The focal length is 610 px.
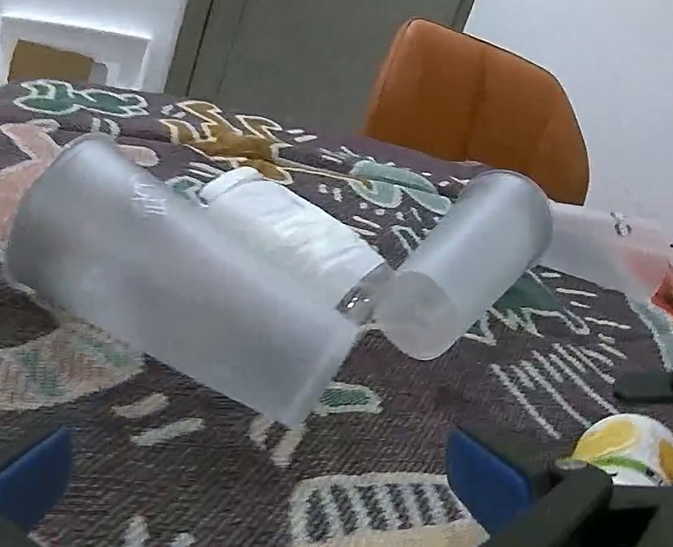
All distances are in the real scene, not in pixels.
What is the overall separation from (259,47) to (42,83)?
1291mm

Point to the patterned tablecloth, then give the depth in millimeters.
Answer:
(23, 392), 220 millimeters

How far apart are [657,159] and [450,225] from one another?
3.313 feet

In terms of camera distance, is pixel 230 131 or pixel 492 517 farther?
pixel 230 131

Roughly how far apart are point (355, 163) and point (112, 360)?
36.7 cm

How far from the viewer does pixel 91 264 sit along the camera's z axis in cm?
24.0

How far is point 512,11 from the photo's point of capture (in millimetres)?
1636

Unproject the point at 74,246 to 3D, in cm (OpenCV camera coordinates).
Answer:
(-10.8, -1.2, 23.6)

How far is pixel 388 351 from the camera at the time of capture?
1.127 feet

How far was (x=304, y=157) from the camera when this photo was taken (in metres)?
0.545

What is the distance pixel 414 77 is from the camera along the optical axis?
884mm

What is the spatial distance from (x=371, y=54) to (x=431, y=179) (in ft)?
4.456

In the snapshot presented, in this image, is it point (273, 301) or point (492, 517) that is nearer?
point (492, 517)

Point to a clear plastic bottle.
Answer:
(293,229)

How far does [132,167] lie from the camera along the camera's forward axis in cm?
26.1

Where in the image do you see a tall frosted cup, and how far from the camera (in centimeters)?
[178,274], 24.7 centimeters

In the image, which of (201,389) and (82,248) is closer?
(82,248)

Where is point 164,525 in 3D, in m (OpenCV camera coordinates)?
(-0.059, 0.089, 0.196)

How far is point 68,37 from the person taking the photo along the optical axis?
149.9cm

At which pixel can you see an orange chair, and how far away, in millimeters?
(473, 106), 990 millimeters

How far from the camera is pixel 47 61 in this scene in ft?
4.930
